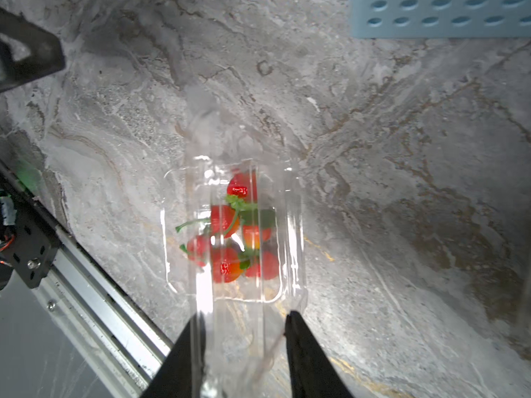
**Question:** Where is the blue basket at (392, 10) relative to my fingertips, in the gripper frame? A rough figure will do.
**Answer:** Right 8 cm; up 12 cm; forward 11 cm.

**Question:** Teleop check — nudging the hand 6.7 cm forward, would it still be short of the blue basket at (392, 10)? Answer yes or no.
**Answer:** Yes.

